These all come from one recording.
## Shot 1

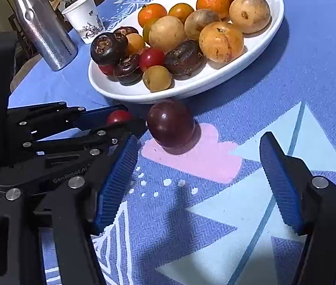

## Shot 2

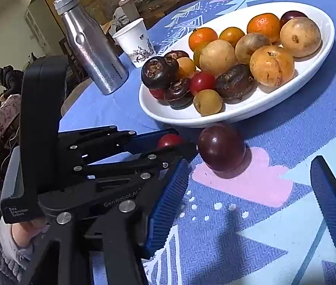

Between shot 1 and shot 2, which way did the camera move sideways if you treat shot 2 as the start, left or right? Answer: right
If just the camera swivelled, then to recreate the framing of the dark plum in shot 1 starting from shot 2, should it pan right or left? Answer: right
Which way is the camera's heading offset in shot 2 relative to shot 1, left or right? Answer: left
